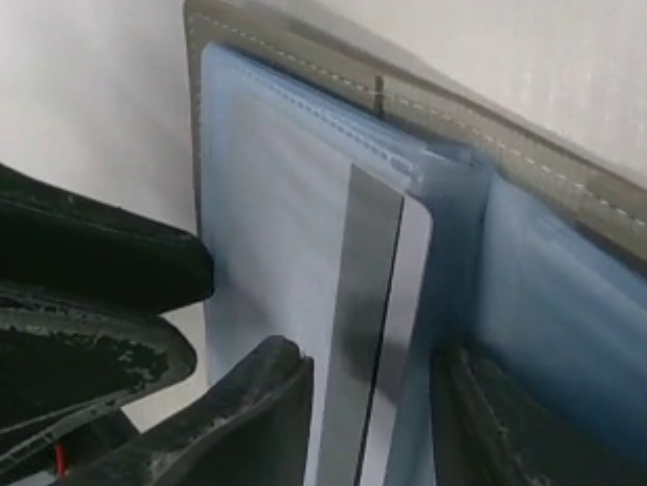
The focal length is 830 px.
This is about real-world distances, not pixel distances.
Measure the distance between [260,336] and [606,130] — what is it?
0.305 feet

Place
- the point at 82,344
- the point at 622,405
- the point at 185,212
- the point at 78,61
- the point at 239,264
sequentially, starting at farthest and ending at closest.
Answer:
the point at 78,61 > the point at 185,212 > the point at 239,264 > the point at 82,344 > the point at 622,405

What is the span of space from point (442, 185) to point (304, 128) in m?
0.032

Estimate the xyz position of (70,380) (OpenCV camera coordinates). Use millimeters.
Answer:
(-50, 27, 164)

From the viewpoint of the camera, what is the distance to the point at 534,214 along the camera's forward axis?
12.2 centimetres

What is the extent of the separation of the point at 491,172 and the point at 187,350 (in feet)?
0.239

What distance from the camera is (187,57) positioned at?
212mm

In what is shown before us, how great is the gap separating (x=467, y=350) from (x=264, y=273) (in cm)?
5.9

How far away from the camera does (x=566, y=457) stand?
0.278 feet

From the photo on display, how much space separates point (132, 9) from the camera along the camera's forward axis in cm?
23.3

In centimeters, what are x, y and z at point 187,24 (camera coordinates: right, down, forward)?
(-3.3, -5.3, 20.2)

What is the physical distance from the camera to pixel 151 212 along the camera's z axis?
0.260 m

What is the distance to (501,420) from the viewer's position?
96 millimetres

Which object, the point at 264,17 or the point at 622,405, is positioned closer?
the point at 622,405

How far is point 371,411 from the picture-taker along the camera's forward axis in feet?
0.508

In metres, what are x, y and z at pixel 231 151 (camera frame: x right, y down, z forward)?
(-0.019, -0.019, 0.172)

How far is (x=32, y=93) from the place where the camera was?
1.088 feet

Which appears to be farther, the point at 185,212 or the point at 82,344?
the point at 185,212

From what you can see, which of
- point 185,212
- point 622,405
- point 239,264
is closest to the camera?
point 622,405

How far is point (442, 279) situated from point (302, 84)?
0.048m

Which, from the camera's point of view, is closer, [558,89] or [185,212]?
[558,89]

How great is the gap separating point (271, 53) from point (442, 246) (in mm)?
66

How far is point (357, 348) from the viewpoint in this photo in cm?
15.3
